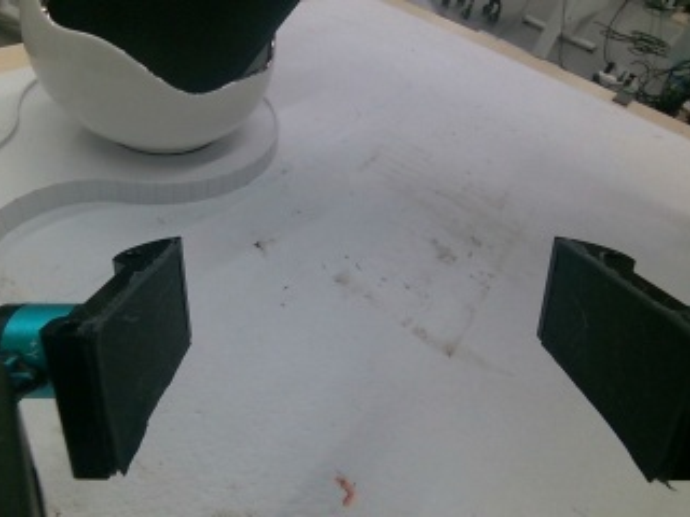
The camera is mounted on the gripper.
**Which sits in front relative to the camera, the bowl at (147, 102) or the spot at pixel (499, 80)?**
the bowl at (147, 102)

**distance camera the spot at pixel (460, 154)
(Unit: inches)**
15.6 in

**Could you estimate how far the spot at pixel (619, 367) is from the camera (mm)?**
82 mm

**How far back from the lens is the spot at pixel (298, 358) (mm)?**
224 mm

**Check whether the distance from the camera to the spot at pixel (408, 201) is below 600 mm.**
yes

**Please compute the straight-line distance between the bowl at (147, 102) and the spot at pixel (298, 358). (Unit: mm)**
151 mm

